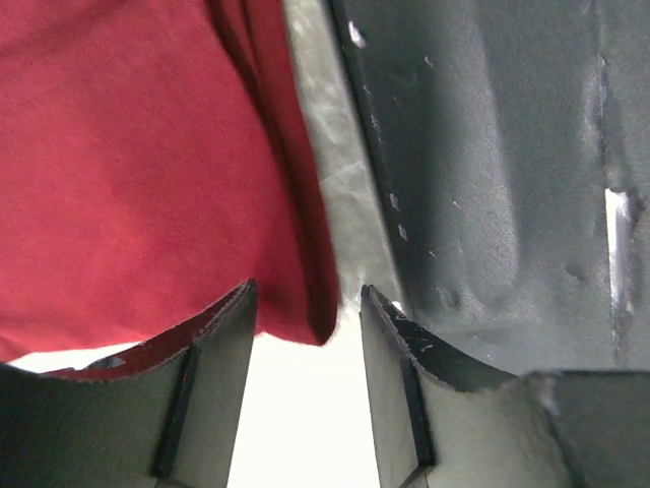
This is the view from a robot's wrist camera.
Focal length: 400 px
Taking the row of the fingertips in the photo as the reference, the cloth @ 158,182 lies above it.
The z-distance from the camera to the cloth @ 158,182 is 6.0 in.
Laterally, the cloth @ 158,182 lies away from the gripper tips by 2.3 in left.
